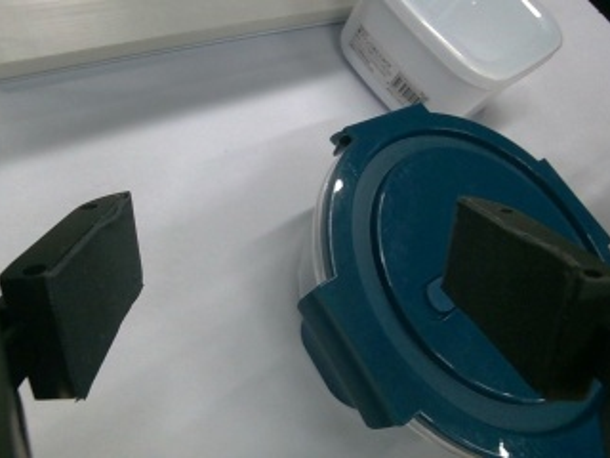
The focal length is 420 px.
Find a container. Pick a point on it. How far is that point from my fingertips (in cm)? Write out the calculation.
Where the fingertips would meet: at (283, 211), depth ≈ 10.8 cm
Container: at (437, 52), depth ≈ 23.5 cm
Forward = object depth - fingertip depth = 23.5 - 10.8 = 12.7 cm
Right of the fingertips ≈ 9.4 cm
Down from the fingertips ≈ -9.6 cm
Distance = √(forward² + right² + down²) = √(12.7² + 9.4² + (-9.6)²) = 18.5 cm
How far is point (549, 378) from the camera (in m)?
0.076
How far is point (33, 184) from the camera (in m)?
0.191
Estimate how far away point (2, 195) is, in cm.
18.4
